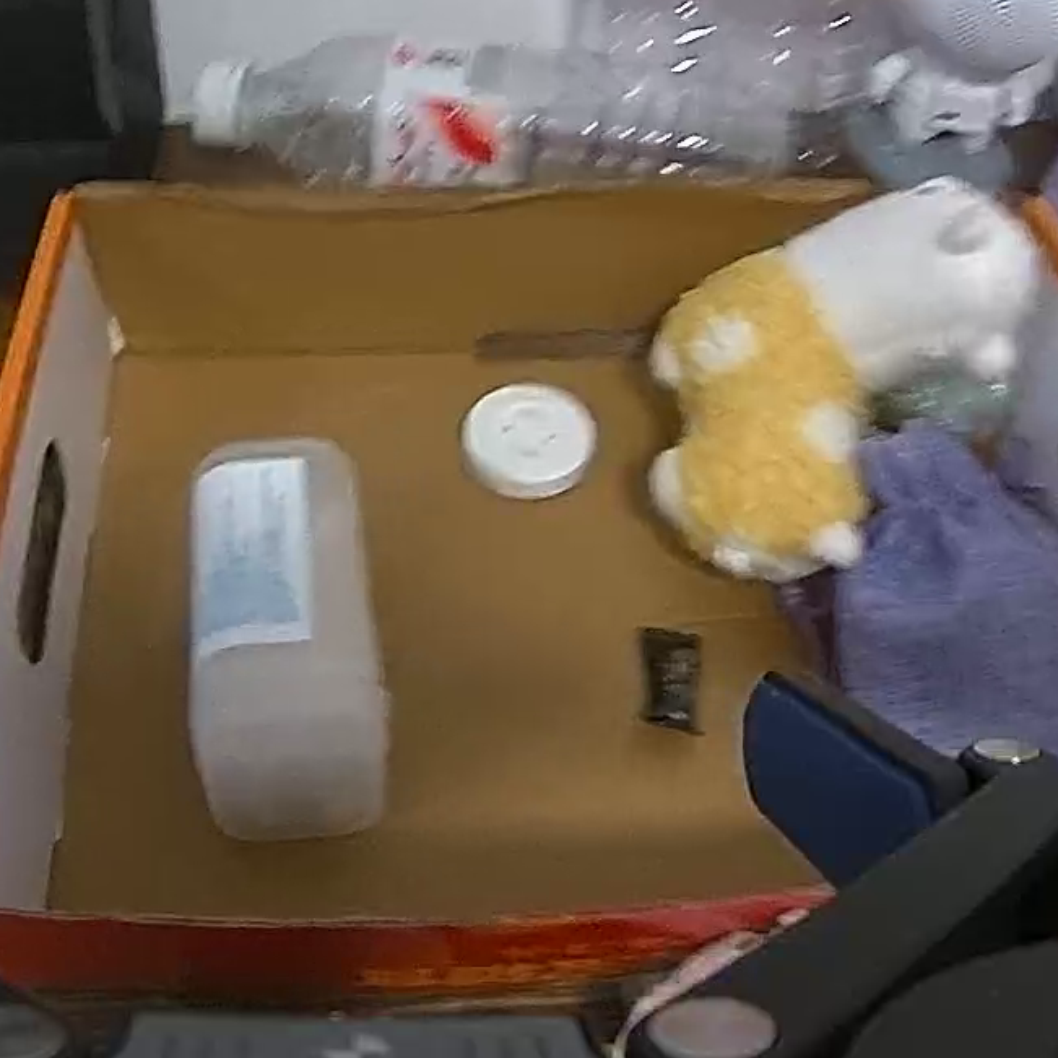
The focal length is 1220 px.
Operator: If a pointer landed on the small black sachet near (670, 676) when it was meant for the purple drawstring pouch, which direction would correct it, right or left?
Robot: Right.
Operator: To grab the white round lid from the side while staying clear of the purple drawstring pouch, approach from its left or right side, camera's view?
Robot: Left.
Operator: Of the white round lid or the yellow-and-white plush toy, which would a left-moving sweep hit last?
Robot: The white round lid.
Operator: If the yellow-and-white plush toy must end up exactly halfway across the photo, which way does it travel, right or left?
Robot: Left.
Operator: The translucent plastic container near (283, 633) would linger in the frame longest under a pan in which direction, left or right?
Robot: Left.
